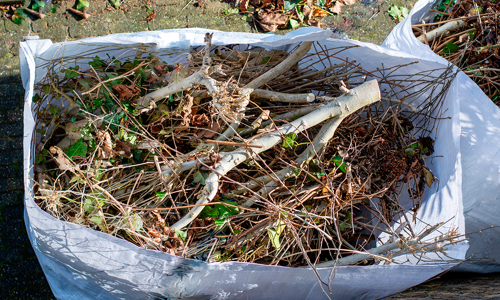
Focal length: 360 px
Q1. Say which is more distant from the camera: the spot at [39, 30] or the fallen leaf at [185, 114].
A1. spot at [39, 30]

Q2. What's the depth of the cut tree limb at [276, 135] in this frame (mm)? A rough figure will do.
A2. 707

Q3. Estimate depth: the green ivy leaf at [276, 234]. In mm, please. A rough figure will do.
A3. 707

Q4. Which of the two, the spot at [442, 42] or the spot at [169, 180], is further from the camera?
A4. spot at [442, 42]

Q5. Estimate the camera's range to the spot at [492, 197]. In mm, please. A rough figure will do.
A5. 793

